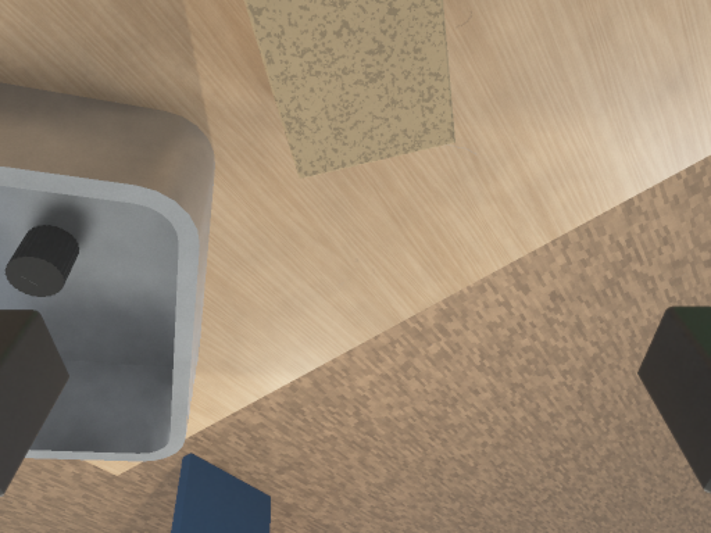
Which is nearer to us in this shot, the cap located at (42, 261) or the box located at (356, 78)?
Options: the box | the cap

the box

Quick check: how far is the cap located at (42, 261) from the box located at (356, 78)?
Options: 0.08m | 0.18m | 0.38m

0.18m

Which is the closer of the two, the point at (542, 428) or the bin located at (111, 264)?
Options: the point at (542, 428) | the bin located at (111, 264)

the bin located at (111, 264)

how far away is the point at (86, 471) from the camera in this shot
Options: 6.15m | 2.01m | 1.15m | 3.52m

2.01m

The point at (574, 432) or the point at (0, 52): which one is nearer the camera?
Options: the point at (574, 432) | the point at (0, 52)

the point at (0, 52)

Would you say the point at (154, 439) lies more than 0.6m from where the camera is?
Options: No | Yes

No

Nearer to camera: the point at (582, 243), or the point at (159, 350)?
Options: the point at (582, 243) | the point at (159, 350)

the point at (159, 350)

